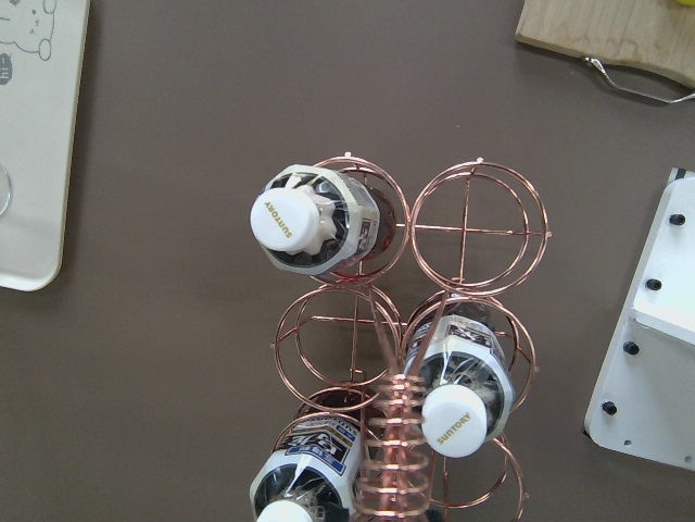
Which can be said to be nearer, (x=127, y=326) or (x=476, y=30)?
(x=476, y=30)

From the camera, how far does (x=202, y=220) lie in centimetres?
47.7

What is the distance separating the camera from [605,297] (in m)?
0.462

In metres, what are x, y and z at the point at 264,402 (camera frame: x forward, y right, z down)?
(0.499, -0.082, 0.137)

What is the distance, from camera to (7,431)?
0.521m

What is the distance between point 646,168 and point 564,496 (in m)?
0.318

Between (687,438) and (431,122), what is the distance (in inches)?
14.64

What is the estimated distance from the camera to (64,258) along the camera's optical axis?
0.490 m

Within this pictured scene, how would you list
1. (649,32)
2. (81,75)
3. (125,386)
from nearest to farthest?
(649,32) < (81,75) < (125,386)

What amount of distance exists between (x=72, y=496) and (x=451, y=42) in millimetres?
584

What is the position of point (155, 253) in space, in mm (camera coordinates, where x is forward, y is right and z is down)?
(484, -184, -10)

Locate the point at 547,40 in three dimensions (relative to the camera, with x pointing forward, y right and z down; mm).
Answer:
(426, 169, -189)

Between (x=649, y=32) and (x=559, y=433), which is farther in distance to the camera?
(x=559, y=433)

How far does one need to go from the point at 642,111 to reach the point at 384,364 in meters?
0.321

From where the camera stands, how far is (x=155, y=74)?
461 millimetres

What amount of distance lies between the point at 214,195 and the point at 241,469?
0.901ft

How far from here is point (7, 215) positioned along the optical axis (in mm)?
487

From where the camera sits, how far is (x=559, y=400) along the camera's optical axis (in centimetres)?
47.8

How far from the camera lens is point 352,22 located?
1.457 ft

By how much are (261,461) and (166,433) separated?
0.327ft

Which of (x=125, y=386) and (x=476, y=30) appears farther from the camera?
(x=125, y=386)

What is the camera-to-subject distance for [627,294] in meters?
0.460

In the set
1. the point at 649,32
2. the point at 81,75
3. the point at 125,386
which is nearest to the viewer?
the point at 649,32
